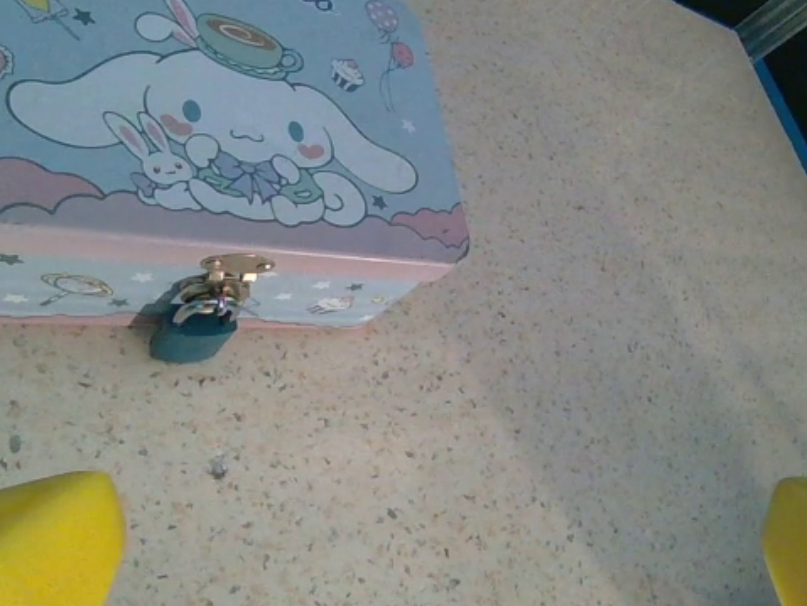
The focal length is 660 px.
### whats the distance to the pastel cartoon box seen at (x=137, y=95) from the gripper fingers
15.9 cm.

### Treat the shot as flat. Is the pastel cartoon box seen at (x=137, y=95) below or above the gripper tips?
Above.

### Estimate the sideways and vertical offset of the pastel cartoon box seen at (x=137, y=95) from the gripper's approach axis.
9.1 cm left / 3.0 cm up.

